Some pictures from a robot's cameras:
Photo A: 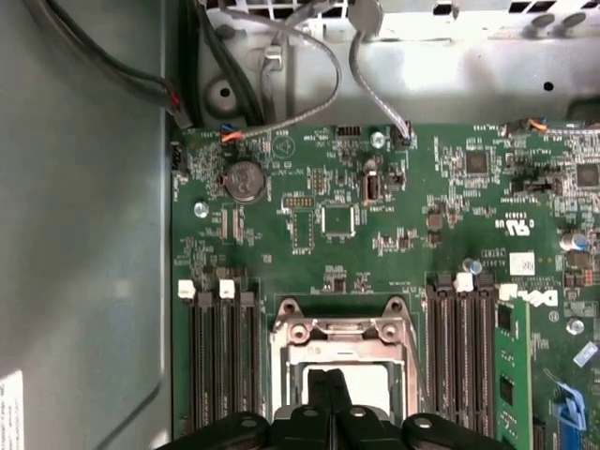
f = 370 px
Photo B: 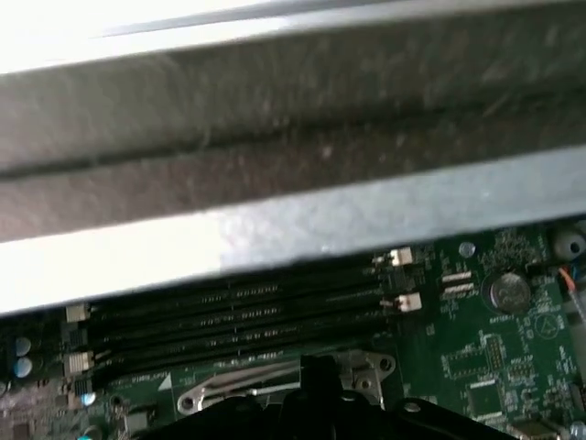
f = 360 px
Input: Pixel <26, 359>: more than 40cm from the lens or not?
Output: nope
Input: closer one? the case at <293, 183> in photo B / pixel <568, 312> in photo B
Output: the case at <293, 183> in photo B
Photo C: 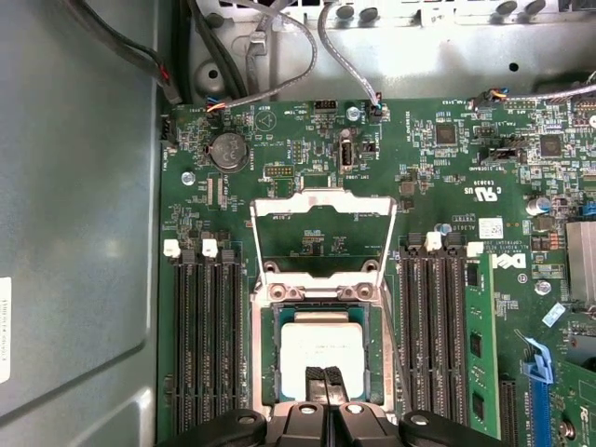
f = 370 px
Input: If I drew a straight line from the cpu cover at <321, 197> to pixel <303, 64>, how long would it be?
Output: 12cm
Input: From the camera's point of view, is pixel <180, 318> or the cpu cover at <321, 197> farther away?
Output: pixel <180, 318>
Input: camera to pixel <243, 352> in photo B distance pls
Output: 17cm
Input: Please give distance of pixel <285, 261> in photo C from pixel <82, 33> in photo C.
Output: 14cm
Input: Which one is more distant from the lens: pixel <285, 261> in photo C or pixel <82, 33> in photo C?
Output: pixel <285, 261> in photo C
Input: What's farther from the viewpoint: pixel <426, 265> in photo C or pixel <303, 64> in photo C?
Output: pixel <303, 64> in photo C
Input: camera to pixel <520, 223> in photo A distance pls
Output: 19cm
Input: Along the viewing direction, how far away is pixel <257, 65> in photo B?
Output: 3cm
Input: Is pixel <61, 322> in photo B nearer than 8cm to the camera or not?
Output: nope
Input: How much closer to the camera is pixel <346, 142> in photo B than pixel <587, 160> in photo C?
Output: 17cm
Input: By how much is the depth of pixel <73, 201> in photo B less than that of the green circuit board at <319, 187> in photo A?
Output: 17cm
